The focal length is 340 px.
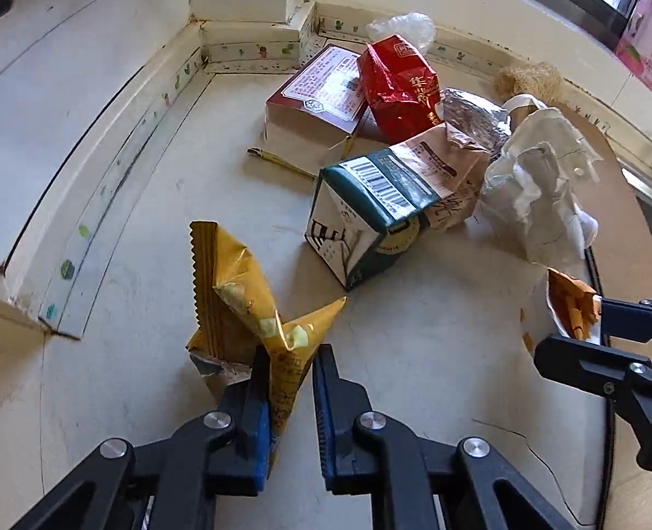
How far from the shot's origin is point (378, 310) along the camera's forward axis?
166mm

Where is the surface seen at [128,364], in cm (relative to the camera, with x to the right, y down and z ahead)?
(-9.1, 4.7, 13.4)

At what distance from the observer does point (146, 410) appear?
0.412ft

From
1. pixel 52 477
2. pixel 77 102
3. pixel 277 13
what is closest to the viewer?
pixel 52 477

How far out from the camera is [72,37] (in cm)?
10.8

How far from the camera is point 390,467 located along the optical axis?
0.205 ft

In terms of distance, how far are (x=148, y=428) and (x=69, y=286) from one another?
8.7cm

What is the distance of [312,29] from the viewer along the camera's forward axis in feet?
0.94

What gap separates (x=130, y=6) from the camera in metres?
0.14

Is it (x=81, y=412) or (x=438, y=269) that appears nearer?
(x=81, y=412)

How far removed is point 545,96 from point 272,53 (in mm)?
277

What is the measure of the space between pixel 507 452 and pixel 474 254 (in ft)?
0.38

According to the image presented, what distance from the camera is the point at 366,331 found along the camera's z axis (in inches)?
6.30

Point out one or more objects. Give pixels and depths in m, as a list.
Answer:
- dark red box (316, 102): 0.194 m
- worktop (425, 349): 0.159 m
- yellow snack bag (244, 306): 0.096 m

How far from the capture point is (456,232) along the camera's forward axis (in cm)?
19.8

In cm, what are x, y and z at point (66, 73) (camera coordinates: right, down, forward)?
(-13.0, -10.2, 11.5)

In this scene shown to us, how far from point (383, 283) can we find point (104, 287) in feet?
0.48

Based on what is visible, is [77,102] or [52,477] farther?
[77,102]
